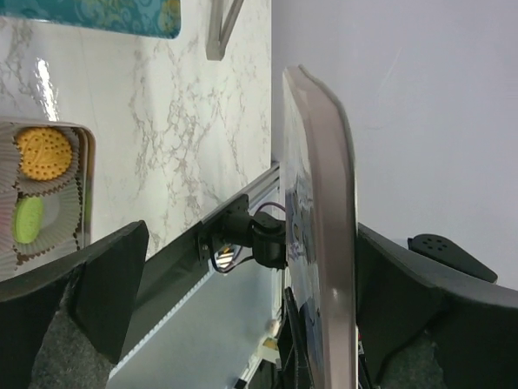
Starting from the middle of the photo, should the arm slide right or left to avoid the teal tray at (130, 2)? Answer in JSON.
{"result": "right"}
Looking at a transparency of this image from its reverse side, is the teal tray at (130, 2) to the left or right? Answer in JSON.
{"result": "right"}
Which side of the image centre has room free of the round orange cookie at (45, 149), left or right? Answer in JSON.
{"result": "right"}
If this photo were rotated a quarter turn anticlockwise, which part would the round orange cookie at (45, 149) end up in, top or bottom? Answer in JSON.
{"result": "bottom"}
